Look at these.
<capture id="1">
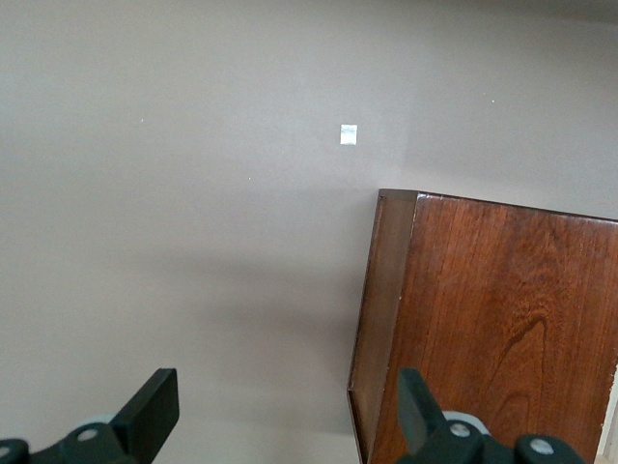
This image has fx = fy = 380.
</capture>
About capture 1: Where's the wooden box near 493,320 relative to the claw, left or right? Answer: right
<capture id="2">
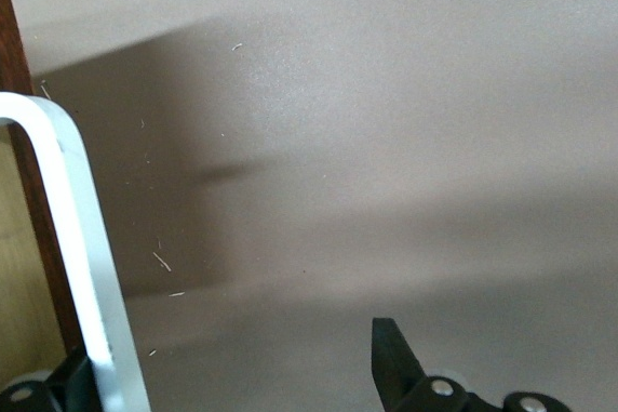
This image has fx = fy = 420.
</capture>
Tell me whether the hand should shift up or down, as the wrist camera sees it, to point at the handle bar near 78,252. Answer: up
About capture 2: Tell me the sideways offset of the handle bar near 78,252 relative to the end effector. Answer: 1.8 inches to the left
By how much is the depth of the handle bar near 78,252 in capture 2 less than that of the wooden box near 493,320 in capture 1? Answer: 11.1 inches
